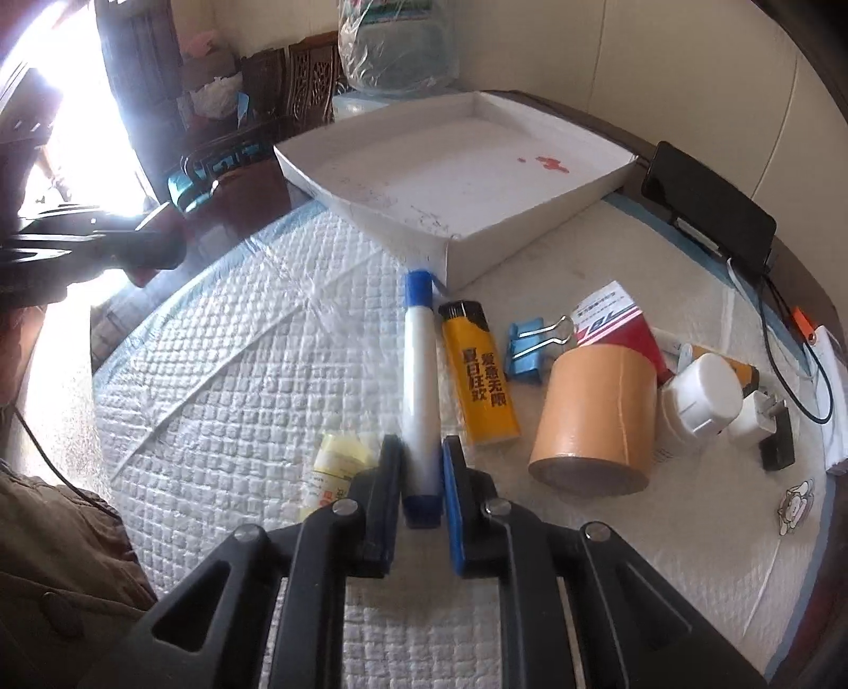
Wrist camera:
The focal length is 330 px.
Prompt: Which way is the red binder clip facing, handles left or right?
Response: The clip is blue, handles to the right.

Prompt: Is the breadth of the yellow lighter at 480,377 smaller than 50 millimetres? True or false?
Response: true

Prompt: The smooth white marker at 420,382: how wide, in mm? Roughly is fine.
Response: approximately 14 millimetres

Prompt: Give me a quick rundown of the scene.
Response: A gripper is holding a marker over a table covered with a quilted white pad. Small items including a lighter, a binder clip, a roll of tan tape and a white-capped bottle sit to the right, with an open tray behind them. A phone-like black device is propped at the back right, and wooden furniture is visible in the background by a bright doorway.

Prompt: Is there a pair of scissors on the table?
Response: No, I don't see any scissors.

